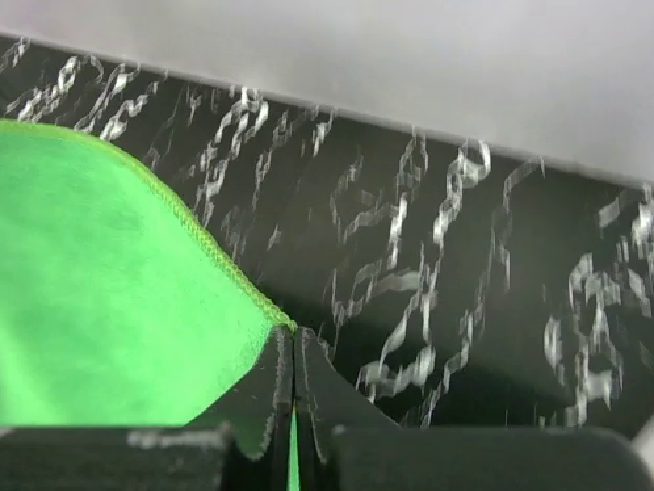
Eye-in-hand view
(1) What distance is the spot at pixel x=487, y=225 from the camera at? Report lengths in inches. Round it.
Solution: approx. 16 inches
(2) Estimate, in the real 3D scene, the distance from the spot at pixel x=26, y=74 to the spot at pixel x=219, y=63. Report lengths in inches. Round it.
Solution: approx. 11 inches
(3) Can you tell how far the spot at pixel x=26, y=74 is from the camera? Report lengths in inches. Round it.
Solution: approx. 23 inches
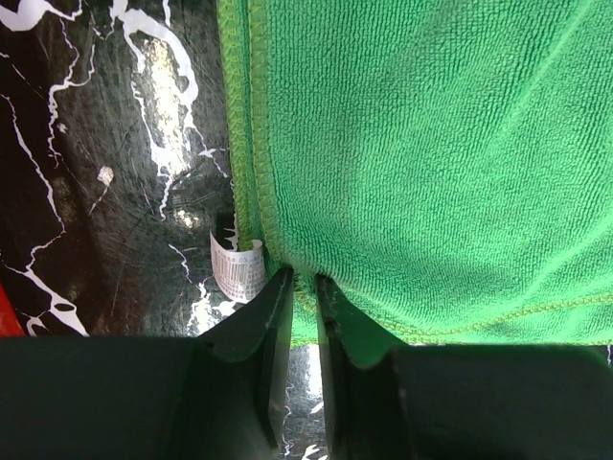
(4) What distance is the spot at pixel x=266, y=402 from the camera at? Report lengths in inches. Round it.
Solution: approx. 3 inches
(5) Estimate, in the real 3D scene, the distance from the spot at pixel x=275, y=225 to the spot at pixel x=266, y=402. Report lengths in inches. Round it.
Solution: approx. 3 inches
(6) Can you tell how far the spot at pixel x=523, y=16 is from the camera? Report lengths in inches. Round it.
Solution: approx. 4 inches
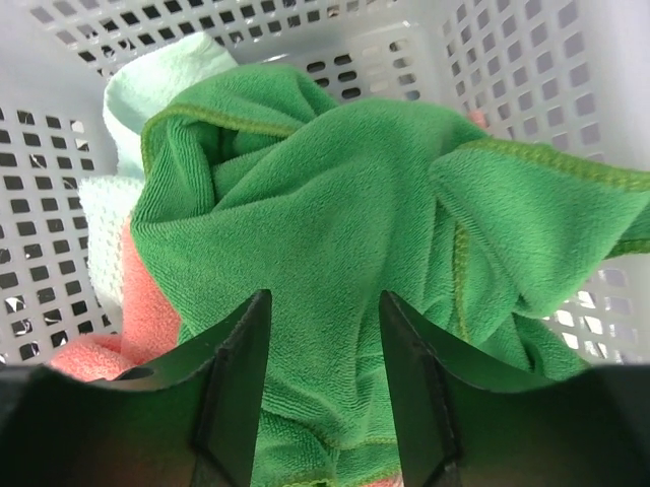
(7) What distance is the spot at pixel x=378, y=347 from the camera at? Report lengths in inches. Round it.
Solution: approx. 6 inches
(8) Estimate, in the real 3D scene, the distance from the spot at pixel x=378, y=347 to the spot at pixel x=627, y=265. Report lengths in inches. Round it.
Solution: approx. 4 inches
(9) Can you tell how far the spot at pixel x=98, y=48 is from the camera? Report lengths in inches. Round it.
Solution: approx. 7 inches
